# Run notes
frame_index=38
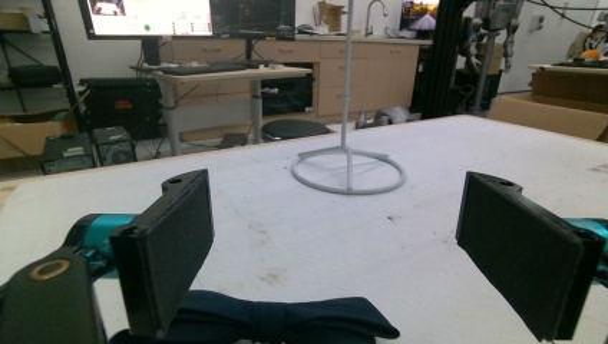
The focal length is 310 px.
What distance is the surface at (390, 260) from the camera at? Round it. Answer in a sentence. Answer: The surface at (390, 260) is at a depth of 23 centimetres.
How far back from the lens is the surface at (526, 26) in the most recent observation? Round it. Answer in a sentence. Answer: The surface at (526, 26) in the most recent observation lies at roughly 425 centimetres from the camera.
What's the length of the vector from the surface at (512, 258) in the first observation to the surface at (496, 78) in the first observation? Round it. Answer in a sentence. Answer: The actual distance between the surface at (512, 258) in the first observation and the surface at (496, 78) in the first observation is close to 438 centimetres.
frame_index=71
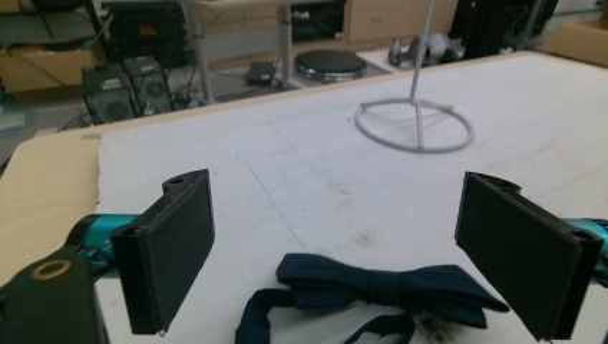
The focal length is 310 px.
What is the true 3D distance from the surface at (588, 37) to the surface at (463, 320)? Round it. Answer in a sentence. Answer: The Euclidean distance from the surface at (588, 37) to the surface at (463, 320) measures 191 centimetres.
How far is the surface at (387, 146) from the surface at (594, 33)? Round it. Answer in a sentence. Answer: The Euclidean distance from the surface at (387, 146) to the surface at (594, 33) measures 175 centimetres.
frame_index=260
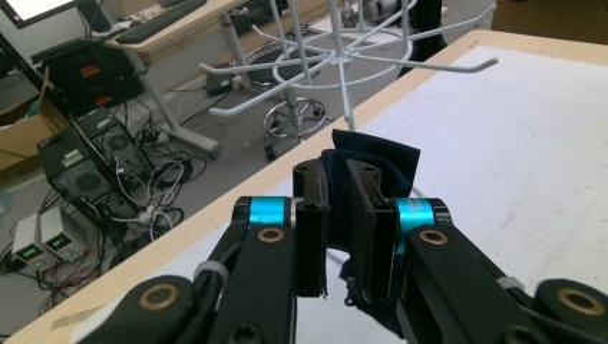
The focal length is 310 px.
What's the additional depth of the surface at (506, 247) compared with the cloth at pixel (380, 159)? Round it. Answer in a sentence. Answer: The depth of the surface at (506, 247) exceeds that of the cloth at pixel (380, 159) by 16 centimetres.
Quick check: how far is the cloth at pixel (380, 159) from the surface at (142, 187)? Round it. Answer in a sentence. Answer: Going straight from the cloth at pixel (380, 159) to the surface at (142, 187) covers 164 centimetres.
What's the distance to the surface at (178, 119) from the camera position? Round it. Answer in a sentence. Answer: The surface at (178, 119) lies at roughly 205 centimetres from the camera.
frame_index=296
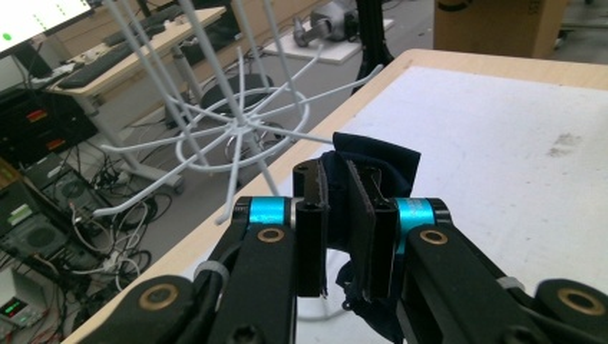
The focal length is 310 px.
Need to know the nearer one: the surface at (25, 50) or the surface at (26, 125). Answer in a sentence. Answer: Measured from the camera, the closer of the surface at (25, 50) and the surface at (26, 125) is the surface at (25, 50).
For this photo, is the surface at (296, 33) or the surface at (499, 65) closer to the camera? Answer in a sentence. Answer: The nearer to the camera, of the surface at (296, 33) and the surface at (499, 65), is the surface at (499, 65).
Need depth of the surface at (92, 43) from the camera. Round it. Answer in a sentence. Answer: The camera is separated from the surface at (92, 43) by 201 centimetres.
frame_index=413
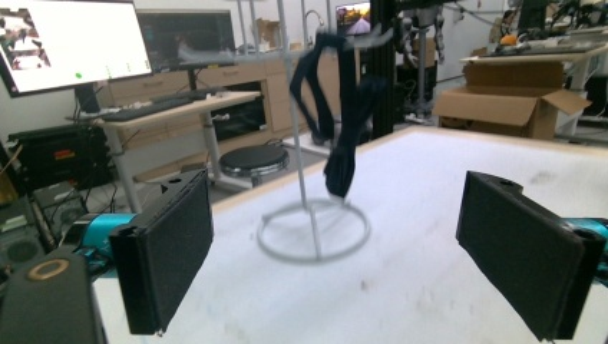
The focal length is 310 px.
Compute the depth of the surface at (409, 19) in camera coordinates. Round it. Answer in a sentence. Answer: The surface at (409, 19) has a depth from the camera of 342 centimetres.
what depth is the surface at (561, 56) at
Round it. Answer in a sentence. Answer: The camera depth at the surface at (561, 56) is 160 centimetres.
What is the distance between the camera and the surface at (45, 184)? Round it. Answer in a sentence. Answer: The estimated depth of the surface at (45, 184) from the camera is 224 centimetres.
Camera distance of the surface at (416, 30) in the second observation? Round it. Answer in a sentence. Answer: The camera is separated from the surface at (416, 30) in the second observation by 318 centimetres.
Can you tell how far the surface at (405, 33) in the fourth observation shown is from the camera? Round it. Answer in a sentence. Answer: The depth of the surface at (405, 33) in the fourth observation shown is 243 centimetres.
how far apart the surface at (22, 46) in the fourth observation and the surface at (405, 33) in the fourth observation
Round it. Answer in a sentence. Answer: The distance separating the surface at (22, 46) in the fourth observation and the surface at (405, 33) in the fourth observation is roughly 233 centimetres.
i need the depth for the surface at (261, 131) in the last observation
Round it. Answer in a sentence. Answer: As far as I can tell, the surface at (261, 131) in the last observation is 309 centimetres from the camera.
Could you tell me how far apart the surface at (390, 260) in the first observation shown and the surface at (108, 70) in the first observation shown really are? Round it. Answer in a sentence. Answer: The distance from the surface at (390, 260) in the first observation shown to the surface at (108, 70) in the first observation shown is 314 centimetres.
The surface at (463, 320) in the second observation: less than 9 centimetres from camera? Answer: No.
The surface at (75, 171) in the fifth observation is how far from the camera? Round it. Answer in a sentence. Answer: In camera coordinates, the surface at (75, 171) in the fifth observation has a depth of 232 centimetres.
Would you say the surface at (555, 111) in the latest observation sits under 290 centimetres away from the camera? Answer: Yes.
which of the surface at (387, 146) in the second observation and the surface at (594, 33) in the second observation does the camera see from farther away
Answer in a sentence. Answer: Given the surface at (387, 146) in the second observation and the surface at (594, 33) in the second observation, the farther one from the lens is the surface at (594, 33) in the second observation.
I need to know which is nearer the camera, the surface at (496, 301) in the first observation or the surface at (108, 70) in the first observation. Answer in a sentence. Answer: Comparing the surface at (496, 301) in the first observation with the surface at (108, 70) in the first observation, the nearer to the camera is the surface at (496, 301) in the first observation.
